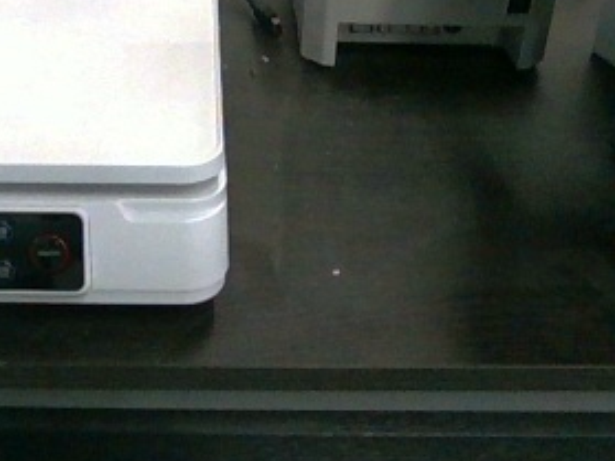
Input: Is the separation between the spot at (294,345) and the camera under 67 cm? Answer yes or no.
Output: Yes
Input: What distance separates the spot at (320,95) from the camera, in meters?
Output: About 0.613 m
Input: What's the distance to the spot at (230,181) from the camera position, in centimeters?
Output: About 52.0 cm
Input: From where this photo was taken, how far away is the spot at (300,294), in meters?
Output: About 0.441 m
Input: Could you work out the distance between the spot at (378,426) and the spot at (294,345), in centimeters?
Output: About 5.7 cm
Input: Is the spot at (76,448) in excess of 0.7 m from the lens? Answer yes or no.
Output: No
